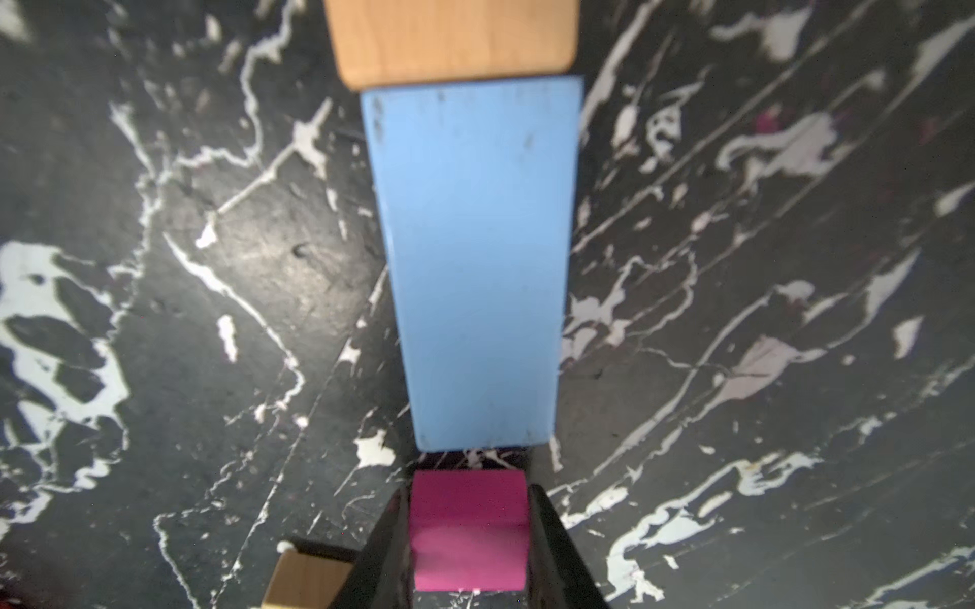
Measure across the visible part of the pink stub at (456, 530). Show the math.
Actual size: about 2.8 cm
Endpoints: (410, 530), (528, 530)
Apparent size = 528 - 410 = 118 px
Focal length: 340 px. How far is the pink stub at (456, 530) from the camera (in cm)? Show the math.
Depth = focal length * actual size / apparent size = 340 * 2.8 / 118 = 8.1 cm
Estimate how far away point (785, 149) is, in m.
0.062
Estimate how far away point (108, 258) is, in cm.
6.5
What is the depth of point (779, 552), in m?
0.124
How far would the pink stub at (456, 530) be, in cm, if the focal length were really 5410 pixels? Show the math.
Depth = focal length * actual size / apparent size = 5410 * 2.8 / 118 = 128.4 cm
